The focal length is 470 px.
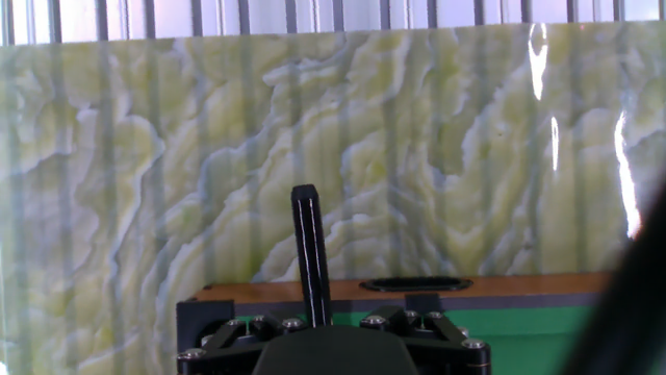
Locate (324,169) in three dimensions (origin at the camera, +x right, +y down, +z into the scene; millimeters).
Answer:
(-11, -22, 406)

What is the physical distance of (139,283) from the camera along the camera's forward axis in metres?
0.407

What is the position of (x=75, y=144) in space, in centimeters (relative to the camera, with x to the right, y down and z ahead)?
(-22.4, -4.3, 40.4)

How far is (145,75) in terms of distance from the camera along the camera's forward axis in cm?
40.3

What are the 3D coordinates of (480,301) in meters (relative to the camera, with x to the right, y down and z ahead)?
(0.102, 0.076, 0.336)

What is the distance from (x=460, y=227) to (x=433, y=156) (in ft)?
0.215

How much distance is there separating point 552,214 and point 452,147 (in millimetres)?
103

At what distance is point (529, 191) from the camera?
1.334ft

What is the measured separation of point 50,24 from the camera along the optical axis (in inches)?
15.85

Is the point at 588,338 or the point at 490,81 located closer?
the point at 588,338

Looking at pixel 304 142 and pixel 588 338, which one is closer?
pixel 588 338

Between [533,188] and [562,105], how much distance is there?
0.075 metres

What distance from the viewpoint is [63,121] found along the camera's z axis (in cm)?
40.3

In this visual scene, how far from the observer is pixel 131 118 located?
15.90 inches

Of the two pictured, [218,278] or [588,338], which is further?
[218,278]

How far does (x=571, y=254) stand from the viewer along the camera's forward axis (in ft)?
1.338

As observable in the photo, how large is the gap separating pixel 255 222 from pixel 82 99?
0.180 m

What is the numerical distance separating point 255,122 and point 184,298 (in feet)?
0.537

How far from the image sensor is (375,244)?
0.408m

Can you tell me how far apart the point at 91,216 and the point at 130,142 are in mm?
72

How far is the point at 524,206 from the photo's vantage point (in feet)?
1.334
